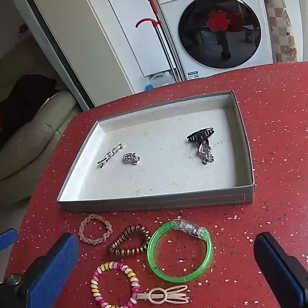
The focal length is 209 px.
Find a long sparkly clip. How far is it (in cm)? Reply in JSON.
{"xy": [111, 155], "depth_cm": 38.0}
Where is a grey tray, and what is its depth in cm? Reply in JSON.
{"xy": [157, 200], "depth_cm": 25.1}
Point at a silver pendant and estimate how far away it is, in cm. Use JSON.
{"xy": [206, 153], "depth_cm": 29.6}
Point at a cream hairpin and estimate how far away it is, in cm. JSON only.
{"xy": [167, 295], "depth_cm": 19.6}
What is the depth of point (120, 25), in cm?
100.5
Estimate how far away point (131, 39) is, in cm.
108.5
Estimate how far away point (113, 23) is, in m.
0.930
